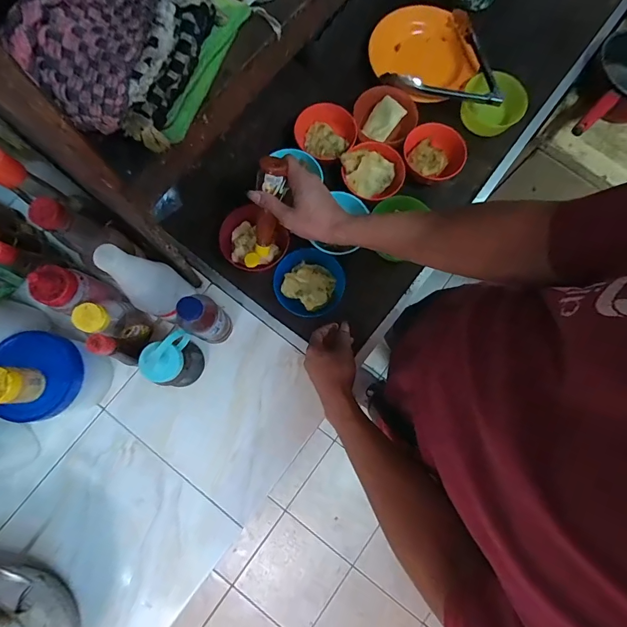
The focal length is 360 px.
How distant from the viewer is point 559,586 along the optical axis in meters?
0.202

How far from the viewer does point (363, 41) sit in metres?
0.835

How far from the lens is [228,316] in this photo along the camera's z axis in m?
0.633

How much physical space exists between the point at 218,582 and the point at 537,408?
1.397m

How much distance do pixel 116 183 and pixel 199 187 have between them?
14.88 inches

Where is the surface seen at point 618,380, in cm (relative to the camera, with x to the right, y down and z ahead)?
(17.7, 3.9, 21.2)

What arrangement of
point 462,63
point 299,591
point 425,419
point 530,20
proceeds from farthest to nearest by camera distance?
point 299,591 → point 530,20 → point 462,63 → point 425,419

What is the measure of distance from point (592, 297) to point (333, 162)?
0.483m

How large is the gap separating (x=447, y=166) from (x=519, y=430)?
55.4 cm

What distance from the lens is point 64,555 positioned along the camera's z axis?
565mm

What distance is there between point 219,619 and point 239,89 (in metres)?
1.553

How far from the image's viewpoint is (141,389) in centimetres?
61.1

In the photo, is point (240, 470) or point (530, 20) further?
point (530, 20)

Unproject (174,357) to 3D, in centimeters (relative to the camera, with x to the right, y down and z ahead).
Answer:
(-20.0, 6.3, 52.4)

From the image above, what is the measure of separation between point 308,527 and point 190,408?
3.049ft

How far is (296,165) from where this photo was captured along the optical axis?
1.685 ft

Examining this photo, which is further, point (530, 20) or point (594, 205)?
point (530, 20)

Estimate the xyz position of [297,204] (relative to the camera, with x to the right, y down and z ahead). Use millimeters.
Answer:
(-22, -150, 502)

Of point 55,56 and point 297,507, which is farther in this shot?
point 297,507

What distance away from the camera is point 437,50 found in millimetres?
763

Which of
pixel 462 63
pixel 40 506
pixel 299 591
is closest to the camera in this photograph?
pixel 40 506

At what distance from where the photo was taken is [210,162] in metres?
0.686

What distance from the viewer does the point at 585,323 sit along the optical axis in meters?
0.258
